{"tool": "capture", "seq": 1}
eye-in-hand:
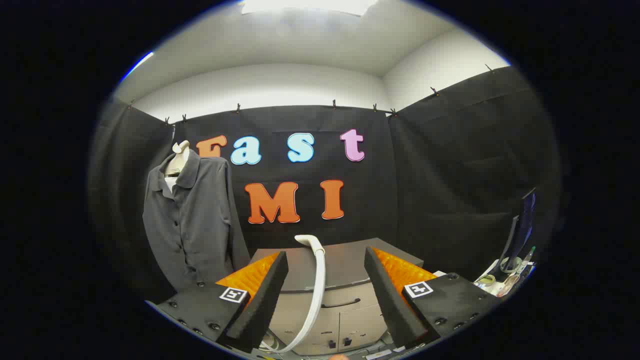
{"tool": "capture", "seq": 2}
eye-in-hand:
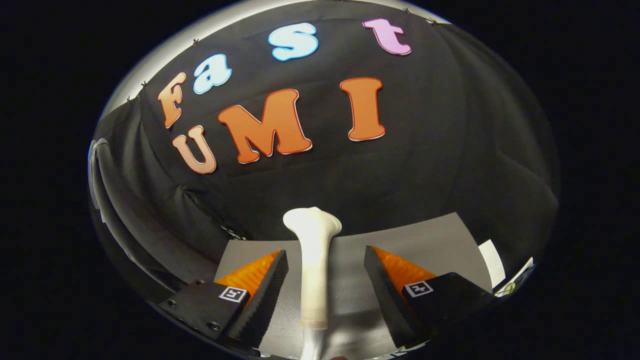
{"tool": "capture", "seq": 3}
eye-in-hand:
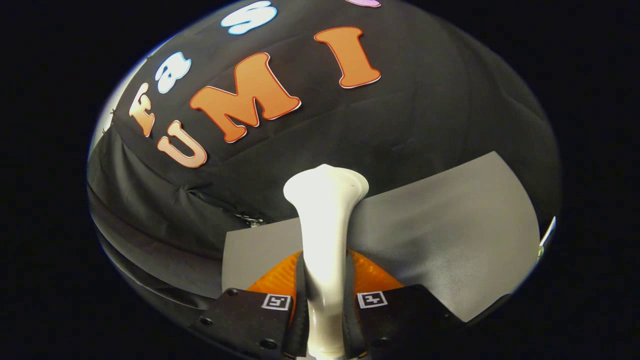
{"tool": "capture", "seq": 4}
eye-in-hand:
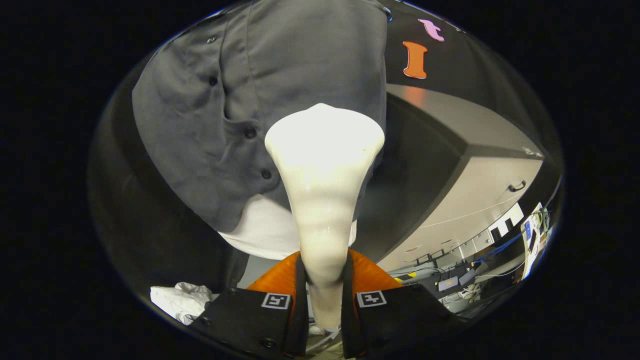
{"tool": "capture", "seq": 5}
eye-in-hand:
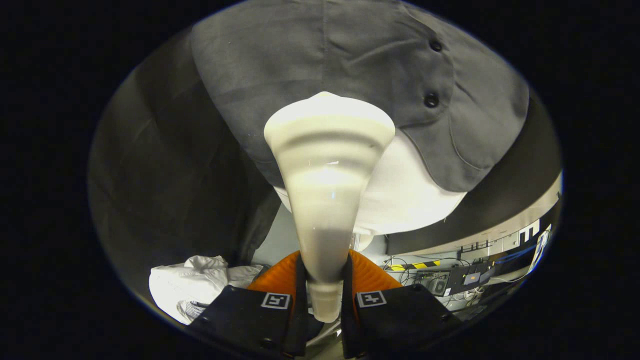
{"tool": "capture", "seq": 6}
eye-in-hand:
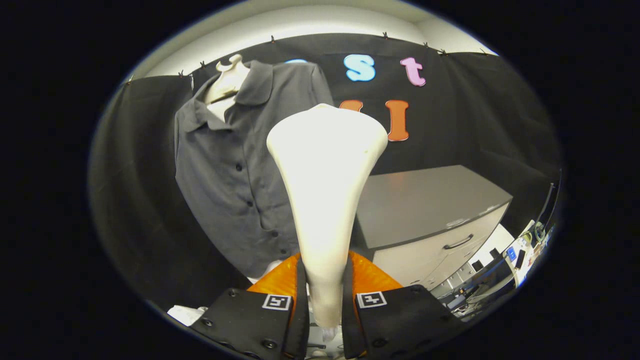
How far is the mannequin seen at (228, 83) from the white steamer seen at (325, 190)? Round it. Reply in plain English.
39 centimetres or so.
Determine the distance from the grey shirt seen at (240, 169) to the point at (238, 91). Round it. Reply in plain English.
About 20 centimetres.
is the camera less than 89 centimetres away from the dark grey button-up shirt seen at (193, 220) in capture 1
yes
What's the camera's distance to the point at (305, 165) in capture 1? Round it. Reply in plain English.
The point at (305, 165) in capture 1 sits about 116 centimetres away.
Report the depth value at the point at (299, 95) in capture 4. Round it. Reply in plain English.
It's about 19 centimetres away.
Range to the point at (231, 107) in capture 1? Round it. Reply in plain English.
The point at (231, 107) in capture 1 sits about 118 centimetres away.
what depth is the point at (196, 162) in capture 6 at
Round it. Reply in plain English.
The depth is 30 centimetres.
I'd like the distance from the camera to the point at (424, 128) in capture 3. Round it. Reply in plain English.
Depth: 65 centimetres.
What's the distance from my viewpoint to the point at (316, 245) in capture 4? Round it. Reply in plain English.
11 centimetres from the camera.
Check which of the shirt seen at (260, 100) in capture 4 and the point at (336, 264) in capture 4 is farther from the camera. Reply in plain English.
the shirt seen at (260, 100) in capture 4
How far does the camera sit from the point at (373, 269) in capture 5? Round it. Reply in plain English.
Depth: 10 centimetres.
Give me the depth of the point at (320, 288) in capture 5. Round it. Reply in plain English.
10 centimetres, roughly.
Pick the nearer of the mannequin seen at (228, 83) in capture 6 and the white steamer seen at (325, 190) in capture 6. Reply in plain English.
That's the white steamer.
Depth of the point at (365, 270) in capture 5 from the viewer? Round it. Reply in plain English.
It's roughly 10 centimetres from the lens.
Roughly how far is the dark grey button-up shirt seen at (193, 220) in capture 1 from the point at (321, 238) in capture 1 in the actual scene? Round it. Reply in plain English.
Somewhere around 92 centimetres.
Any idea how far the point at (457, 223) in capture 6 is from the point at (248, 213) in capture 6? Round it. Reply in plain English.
About 51 centimetres, straight-line.
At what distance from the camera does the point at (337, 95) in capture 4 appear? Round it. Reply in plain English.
That's 19 centimetres.
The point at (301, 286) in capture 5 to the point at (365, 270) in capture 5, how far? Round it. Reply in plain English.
Estimated: 5 centimetres.
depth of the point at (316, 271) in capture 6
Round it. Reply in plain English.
It's 10 centimetres away.
